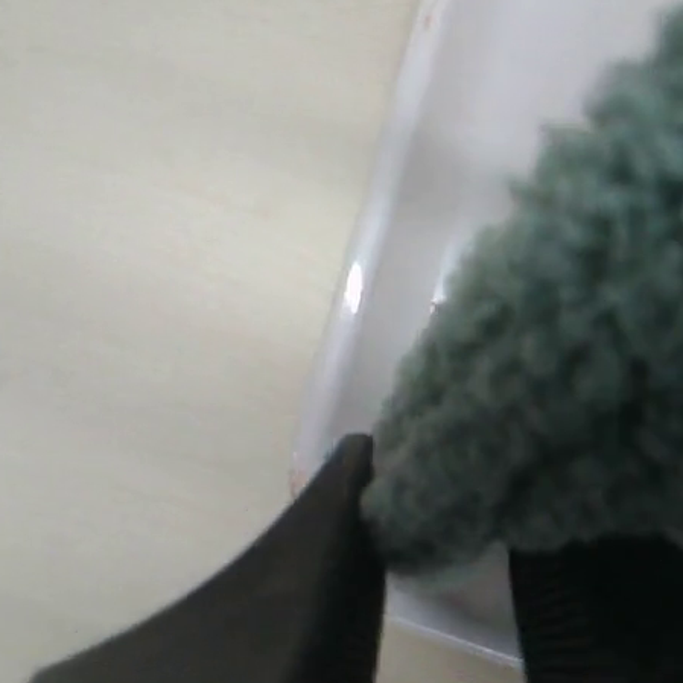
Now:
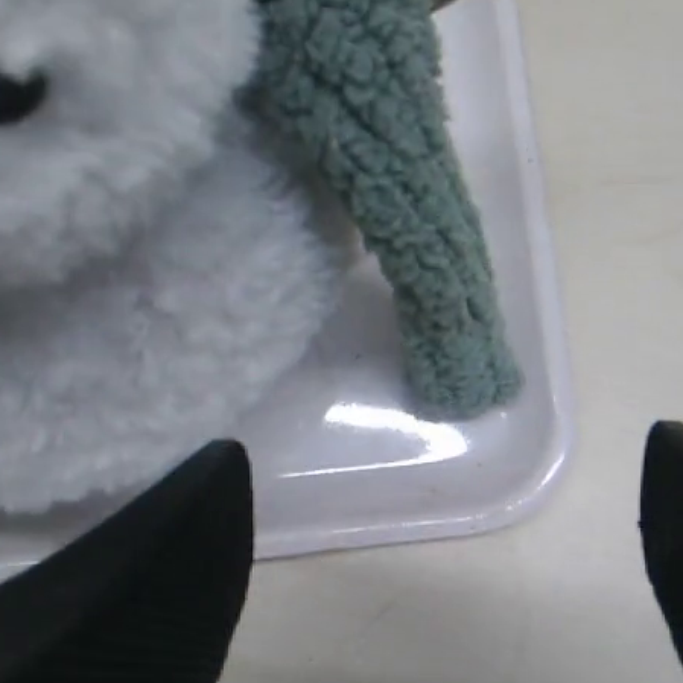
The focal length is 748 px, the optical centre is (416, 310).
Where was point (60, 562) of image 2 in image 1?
on the gripper
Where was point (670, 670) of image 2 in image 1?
out of view
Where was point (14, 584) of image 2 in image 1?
on the gripper
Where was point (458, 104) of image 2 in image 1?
out of view
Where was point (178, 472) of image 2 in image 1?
on the gripper
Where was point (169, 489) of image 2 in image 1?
on the gripper
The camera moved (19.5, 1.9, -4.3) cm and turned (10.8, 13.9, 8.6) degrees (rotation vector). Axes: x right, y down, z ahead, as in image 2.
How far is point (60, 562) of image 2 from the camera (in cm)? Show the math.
Match in image 1: it moves with the camera, so can't triangulate
Depth by eye ≈ 8.1 cm
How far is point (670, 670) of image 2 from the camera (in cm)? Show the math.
Match in image 1: out of view, so can't triangulate
Depth by eye ≈ 20.2 cm
